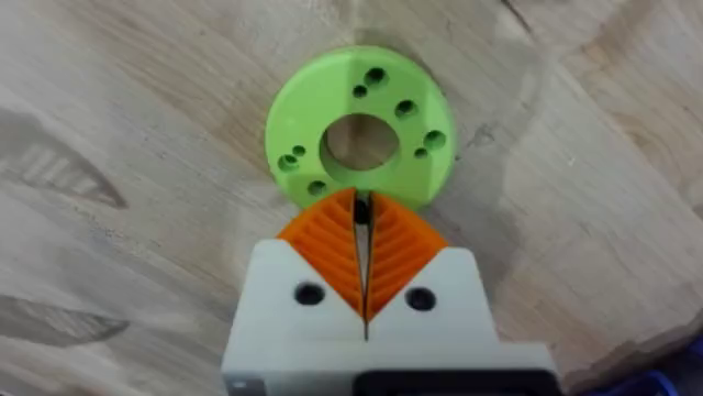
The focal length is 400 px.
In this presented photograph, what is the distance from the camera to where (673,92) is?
18.9cm

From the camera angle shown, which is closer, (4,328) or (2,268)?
(2,268)

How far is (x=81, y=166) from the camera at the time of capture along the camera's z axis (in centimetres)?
21.7

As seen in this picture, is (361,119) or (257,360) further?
(361,119)

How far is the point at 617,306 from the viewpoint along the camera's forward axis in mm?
256

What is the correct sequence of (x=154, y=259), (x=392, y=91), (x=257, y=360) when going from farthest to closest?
1. (x=154, y=259)
2. (x=392, y=91)
3. (x=257, y=360)

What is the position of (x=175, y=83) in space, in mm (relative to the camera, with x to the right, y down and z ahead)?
(-87, -52, 193)

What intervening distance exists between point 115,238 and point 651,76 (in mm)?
298

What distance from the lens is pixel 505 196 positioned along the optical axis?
0.718 feet

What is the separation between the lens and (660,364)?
0.895 feet

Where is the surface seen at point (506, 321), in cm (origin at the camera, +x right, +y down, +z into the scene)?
(10.0, 8.6, 26.6)

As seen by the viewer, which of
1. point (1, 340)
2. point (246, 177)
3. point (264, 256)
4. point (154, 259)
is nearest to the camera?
point (264, 256)

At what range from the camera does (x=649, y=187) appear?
214 mm

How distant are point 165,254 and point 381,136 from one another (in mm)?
152

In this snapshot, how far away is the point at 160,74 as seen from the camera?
7.51 inches

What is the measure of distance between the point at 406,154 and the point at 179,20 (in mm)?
120

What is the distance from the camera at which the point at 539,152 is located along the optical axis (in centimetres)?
20.5

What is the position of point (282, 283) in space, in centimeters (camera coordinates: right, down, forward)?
(-2.6, 3.2, 14.1)

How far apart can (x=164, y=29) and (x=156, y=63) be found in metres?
0.017

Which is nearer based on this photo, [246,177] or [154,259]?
[246,177]

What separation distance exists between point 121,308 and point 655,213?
1.097 ft

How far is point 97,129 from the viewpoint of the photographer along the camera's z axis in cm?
20.6
